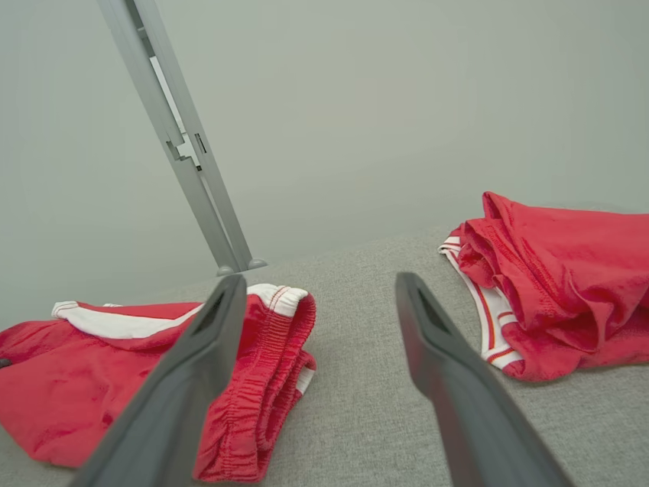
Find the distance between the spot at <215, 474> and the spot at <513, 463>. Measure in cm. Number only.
17.5

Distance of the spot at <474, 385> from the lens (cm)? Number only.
7.5

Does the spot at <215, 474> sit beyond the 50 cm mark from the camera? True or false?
false

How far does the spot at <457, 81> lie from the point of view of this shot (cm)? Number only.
62.4

